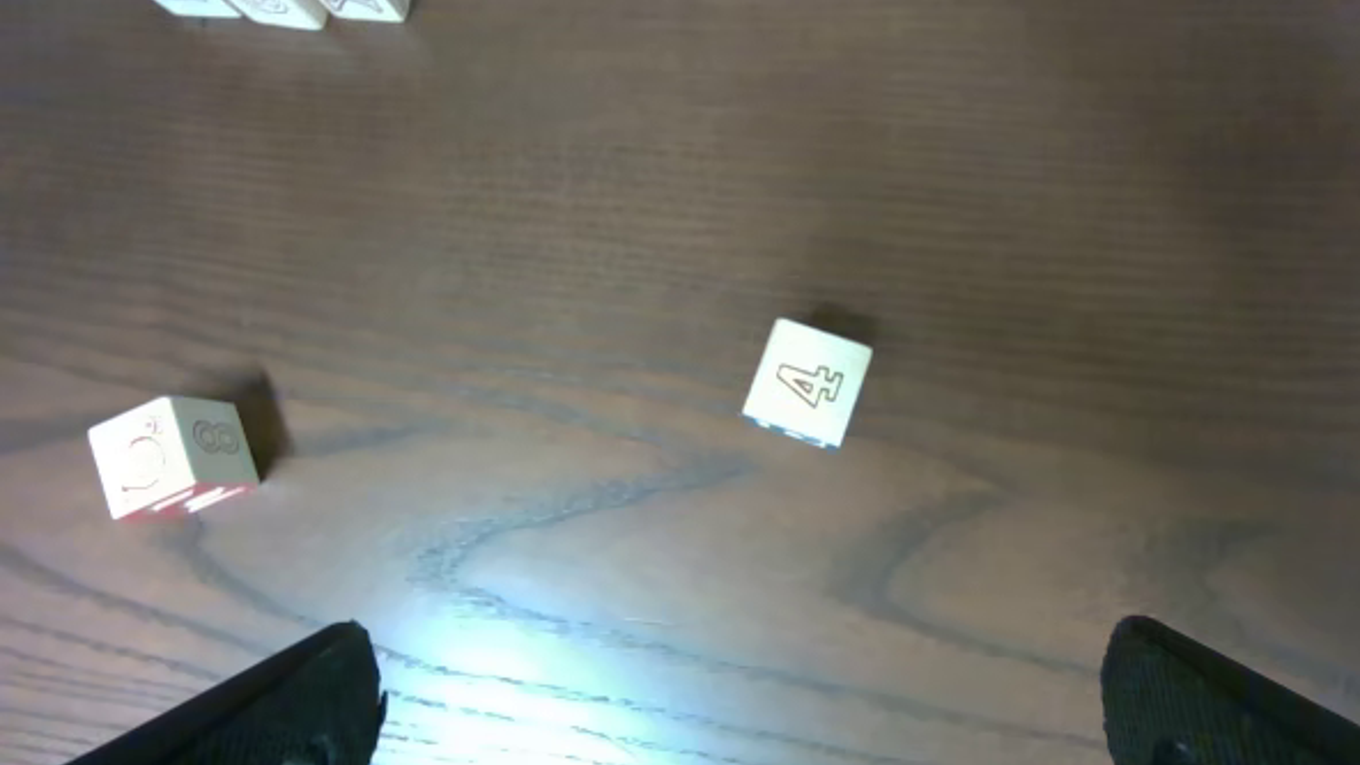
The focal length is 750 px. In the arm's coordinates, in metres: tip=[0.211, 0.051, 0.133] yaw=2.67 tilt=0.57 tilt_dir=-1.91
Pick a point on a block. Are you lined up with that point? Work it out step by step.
Block: at (171, 451)
Going straight down, the gripper lands at: (769, 577)
Gap right in the image ≈ -0.185 m
Gap up in the image ≈ 0.038 m
Image right, in the arm's axes = (cos(yaw), sin(yaw)) = (cos(2.67), sin(2.67)) = (-0.891, 0.454)
Image up, in the arm's axes = (-sin(yaw), cos(yaw)) = (-0.454, -0.891)
Move = gap right · image right + gap up · image up = -0.185 · (-0.891, 0.454) + 0.038 · (-0.454, -0.891) = (0.148, -0.118) m
Goal = tip + move = (0.211, 0.051) + (0.148, -0.118) = (0.359, -0.067) m
Length of the move = √(0.148² + (-0.118)²) = 0.189 m
Lined up (within 0.02 m)? 0.189 ≥ 0.02, so no
